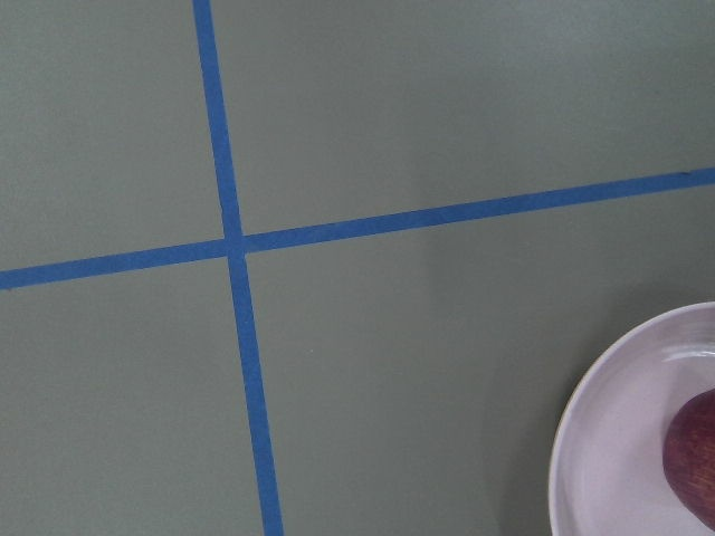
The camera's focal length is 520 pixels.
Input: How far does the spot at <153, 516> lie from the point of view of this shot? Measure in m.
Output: 0.278
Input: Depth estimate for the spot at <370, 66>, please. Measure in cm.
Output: 30.8
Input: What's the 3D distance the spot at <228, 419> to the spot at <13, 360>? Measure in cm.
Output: 12.2
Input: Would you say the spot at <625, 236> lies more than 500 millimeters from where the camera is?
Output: no
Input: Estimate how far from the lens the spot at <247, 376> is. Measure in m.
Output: 0.288
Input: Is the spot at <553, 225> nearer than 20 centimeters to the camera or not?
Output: no
